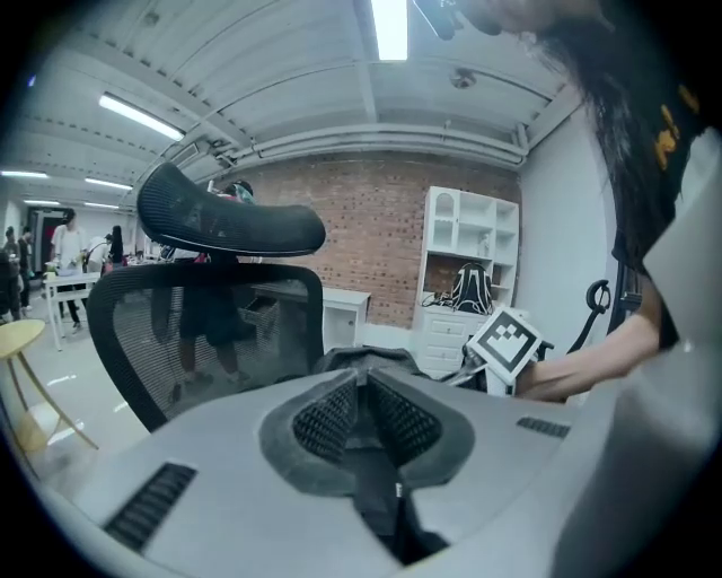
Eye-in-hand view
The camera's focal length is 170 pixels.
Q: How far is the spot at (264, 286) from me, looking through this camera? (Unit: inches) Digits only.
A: 14.5
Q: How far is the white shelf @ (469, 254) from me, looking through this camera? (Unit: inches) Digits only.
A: 58.4
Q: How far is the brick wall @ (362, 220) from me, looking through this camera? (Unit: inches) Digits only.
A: 74.6
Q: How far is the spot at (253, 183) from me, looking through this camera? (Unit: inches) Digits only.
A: 82.8
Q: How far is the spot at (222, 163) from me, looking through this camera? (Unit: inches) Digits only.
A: 71.0
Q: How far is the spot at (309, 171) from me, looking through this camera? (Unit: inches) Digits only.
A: 76.3
